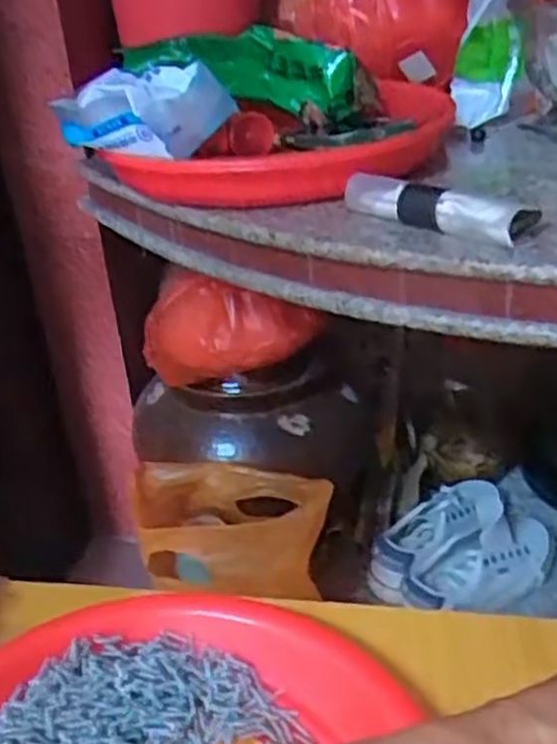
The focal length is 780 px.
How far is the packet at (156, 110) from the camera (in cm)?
67.8
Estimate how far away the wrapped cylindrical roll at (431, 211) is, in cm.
58.6
